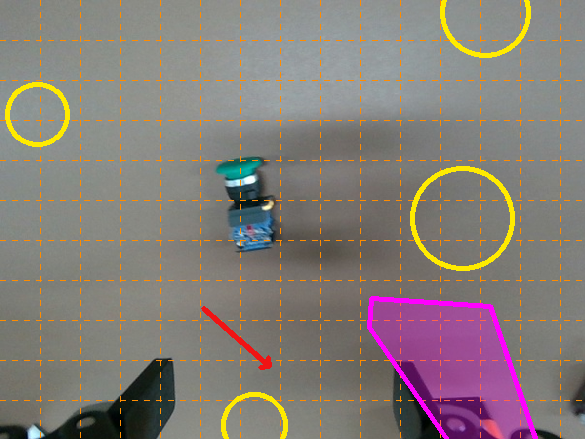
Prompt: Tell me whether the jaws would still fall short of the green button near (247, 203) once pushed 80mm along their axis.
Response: Yes

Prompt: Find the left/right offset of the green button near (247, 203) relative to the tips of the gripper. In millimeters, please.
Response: 43mm to the left

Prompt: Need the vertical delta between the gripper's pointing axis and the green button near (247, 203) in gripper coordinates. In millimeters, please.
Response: 68mm up

